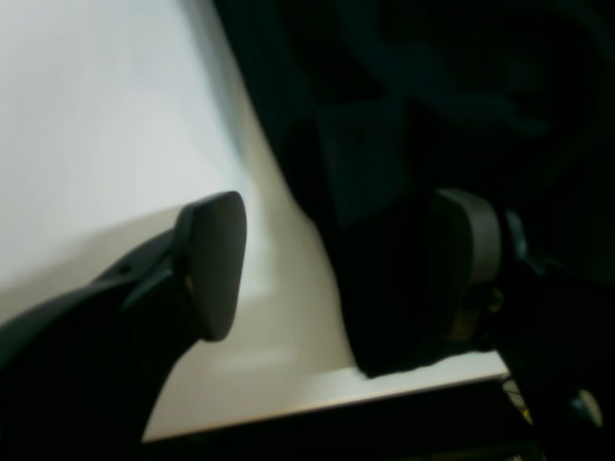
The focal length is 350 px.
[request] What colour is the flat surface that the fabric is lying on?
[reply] White
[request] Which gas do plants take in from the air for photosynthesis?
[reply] Carbon dioxide
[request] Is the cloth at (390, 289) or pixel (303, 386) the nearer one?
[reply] the cloth at (390, 289)
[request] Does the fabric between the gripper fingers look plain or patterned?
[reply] Plain
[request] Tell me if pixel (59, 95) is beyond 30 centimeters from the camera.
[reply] no
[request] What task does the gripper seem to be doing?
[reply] Handling or folding fabric
